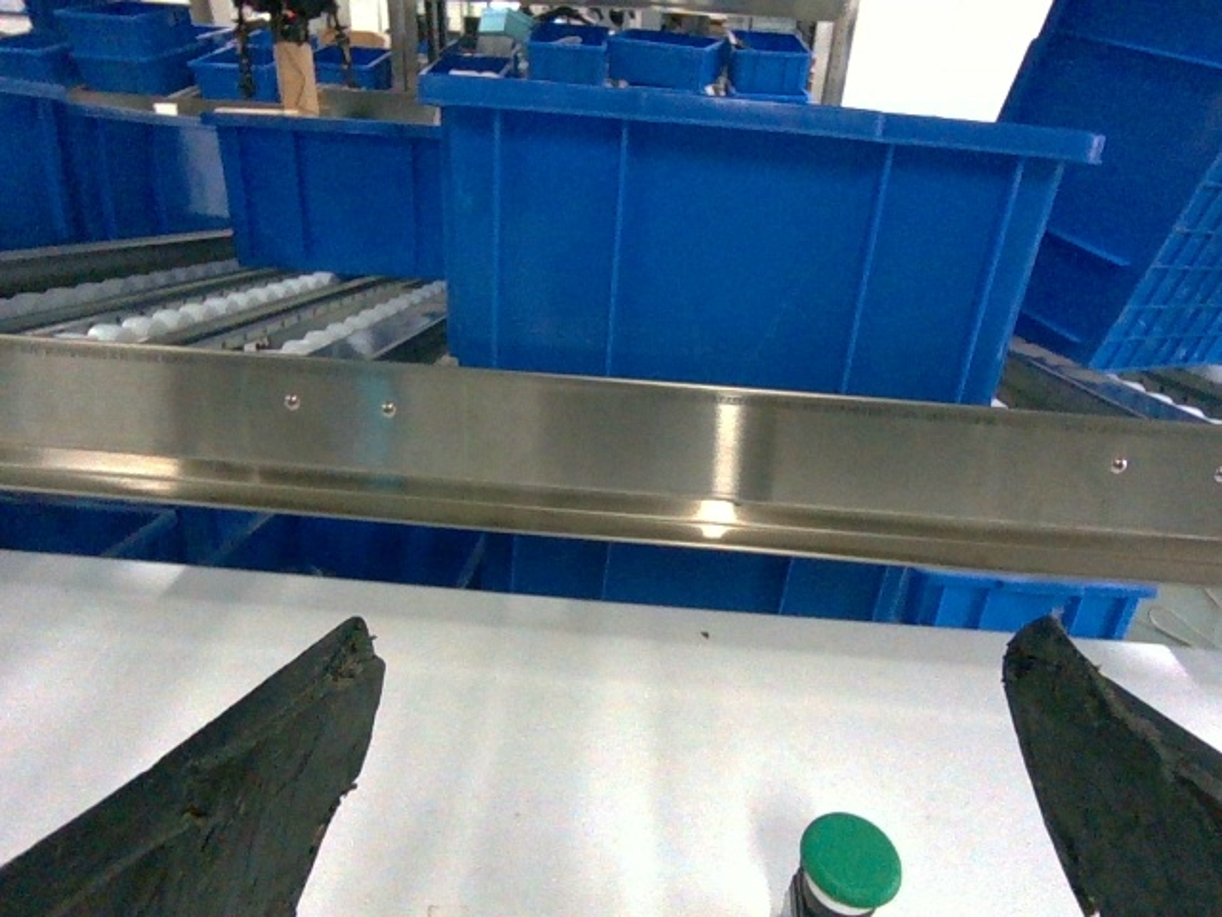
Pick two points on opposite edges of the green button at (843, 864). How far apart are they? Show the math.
Real span ~ 3.9 cm
Opposite edges: (799, 864), (900, 864)
Span in pixels = 900 - 799 = 101 px
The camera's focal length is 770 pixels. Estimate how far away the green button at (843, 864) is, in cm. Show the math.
Depth = focal length * real span / span in pixels = 770 * 3.9 / 101 = 29.7 cm
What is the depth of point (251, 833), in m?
0.075
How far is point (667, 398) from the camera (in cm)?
42.0
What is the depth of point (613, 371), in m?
0.446
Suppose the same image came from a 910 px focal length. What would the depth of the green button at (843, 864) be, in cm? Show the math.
Depth = focal length * real span / span in pixels = 910 * 3.9 / 101 = 35.1 cm
